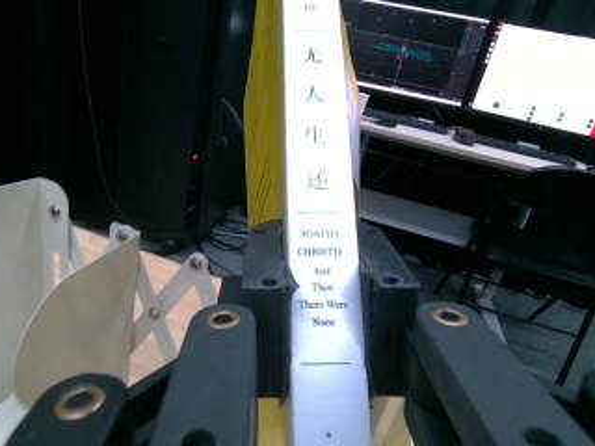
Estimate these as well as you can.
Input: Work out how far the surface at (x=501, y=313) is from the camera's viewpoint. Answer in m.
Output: 1.85 m
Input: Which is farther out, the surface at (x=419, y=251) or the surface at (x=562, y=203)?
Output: The surface at (x=419, y=251)
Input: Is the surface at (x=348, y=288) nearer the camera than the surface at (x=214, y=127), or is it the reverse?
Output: The surface at (x=348, y=288)
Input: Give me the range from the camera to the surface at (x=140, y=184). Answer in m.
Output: 1.62 m
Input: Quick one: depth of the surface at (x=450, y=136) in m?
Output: 1.58 m
